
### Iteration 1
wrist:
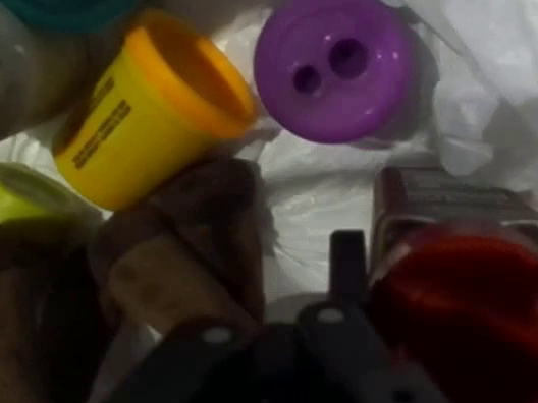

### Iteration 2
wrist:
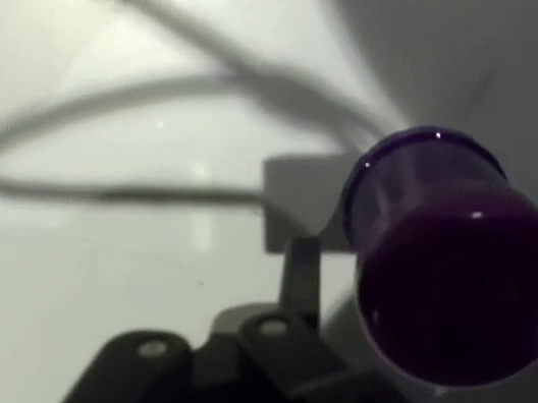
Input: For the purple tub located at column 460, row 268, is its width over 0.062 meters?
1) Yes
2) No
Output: 2) No
